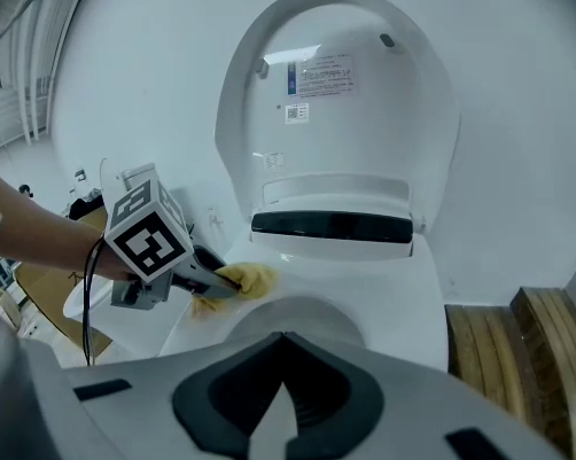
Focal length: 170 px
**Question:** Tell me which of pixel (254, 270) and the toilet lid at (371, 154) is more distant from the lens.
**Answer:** Probably the toilet lid at (371, 154).

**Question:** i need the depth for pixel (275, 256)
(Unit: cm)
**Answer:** About 31.6 centimetres.

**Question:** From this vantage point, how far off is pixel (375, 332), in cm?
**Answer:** Roughly 18.2 centimetres from the viewpoint.

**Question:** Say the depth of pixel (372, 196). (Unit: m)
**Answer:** 0.313 metres, roughly.

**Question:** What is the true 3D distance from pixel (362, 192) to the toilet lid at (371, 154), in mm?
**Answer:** approx 73 millimetres

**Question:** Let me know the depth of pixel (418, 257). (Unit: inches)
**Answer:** Pixel (418, 257) sits about 9.1 inches away.

